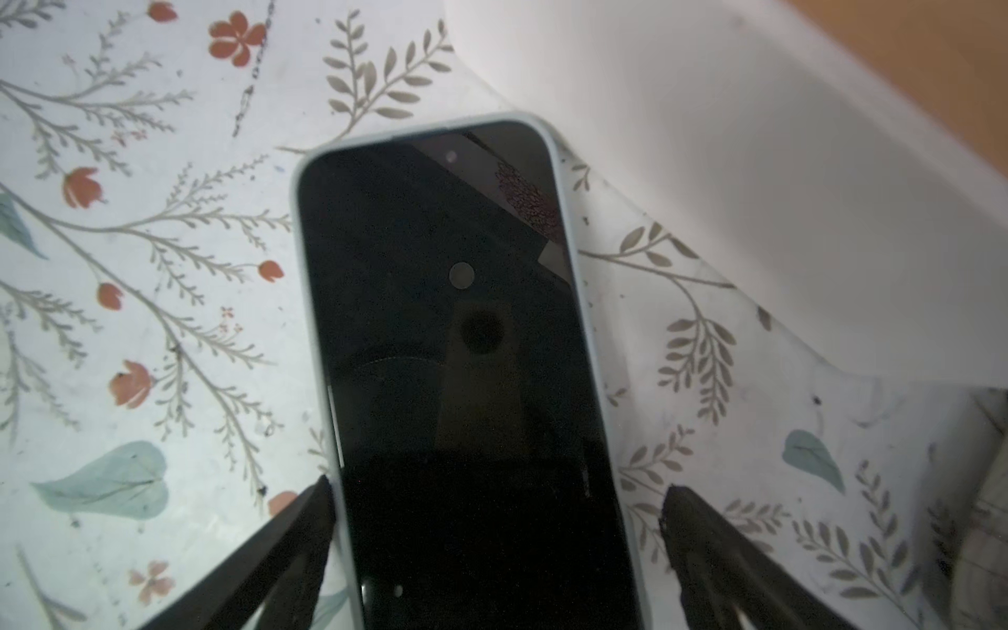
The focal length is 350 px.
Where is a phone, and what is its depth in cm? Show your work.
Pixel: (481, 536)
Edge pixels: (329, 413), (595, 367)
Span in pixels = sqrt((595 - 329)^2 + (413 - 367)^2) = 270 px
Actual span ≈ 7.3 cm
Depth = focal length * actual span / span in pixels = 350 * 7.3 / 270 = 9.5 cm
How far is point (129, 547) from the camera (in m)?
0.095
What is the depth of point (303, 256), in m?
0.096
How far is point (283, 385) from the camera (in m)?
0.101
